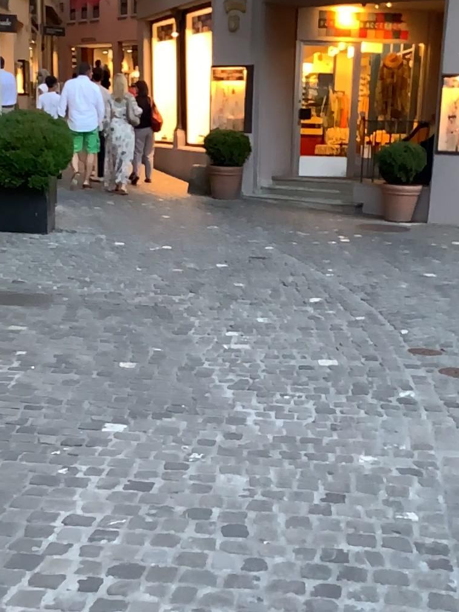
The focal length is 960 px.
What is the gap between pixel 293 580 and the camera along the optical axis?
268 centimetres

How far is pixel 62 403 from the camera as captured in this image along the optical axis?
13.9 ft

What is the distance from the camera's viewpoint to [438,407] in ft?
14.6

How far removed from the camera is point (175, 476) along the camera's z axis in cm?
344

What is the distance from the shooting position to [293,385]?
470 cm

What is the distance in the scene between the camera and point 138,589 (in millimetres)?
2600

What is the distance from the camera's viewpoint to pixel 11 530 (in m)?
2.93

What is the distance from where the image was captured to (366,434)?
4.01 metres

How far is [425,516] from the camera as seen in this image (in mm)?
3180
